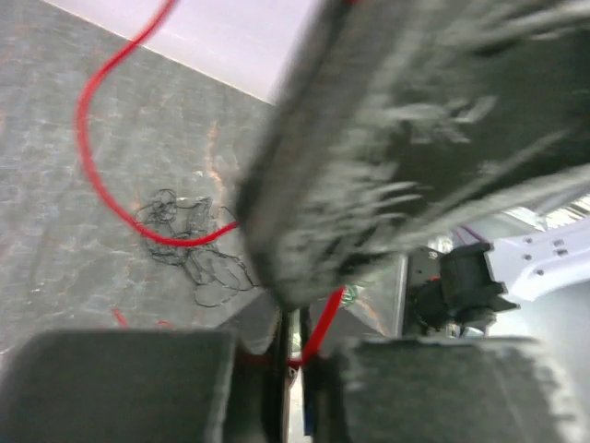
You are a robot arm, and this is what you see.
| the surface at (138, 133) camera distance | 492 mm. |
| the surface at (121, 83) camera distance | 521 mm. |
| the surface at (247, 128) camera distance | 564 mm. |
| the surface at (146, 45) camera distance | 573 mm. |
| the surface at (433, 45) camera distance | 37 mm. |
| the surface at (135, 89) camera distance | 525 mm. |
